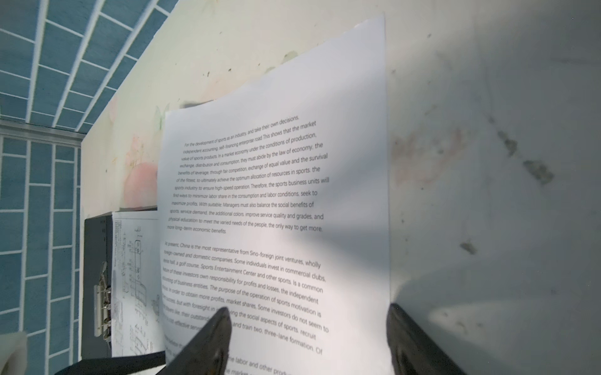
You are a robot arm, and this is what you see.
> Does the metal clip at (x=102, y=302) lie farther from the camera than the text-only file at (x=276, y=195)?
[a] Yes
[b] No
a
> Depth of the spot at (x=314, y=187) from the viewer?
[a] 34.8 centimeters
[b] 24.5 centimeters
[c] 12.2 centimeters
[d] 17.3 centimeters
c
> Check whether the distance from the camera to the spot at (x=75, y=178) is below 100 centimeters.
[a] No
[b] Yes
b
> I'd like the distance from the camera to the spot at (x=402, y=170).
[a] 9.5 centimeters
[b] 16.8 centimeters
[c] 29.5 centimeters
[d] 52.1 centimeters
a
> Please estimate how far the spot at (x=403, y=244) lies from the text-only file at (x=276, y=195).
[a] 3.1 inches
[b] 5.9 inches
a
